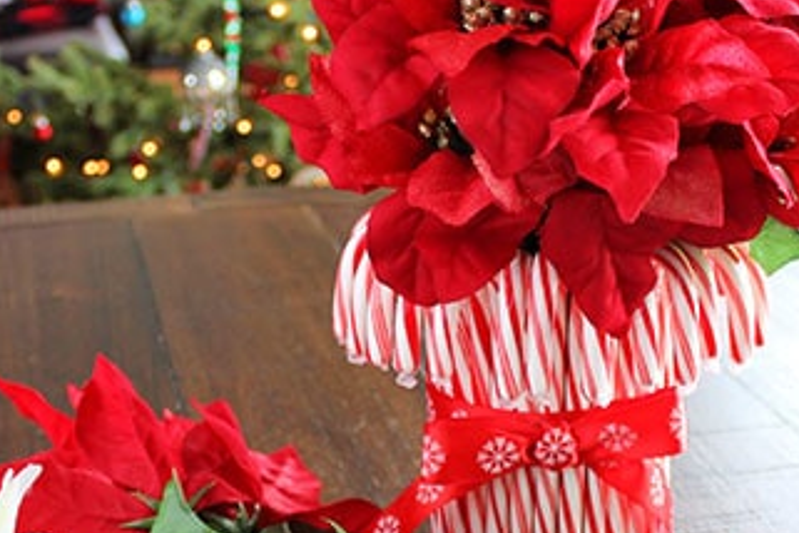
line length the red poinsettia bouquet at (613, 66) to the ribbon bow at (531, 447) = 7 inches
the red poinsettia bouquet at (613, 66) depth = 31 inches
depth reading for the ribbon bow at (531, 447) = 34 inches
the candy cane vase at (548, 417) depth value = 34 inches
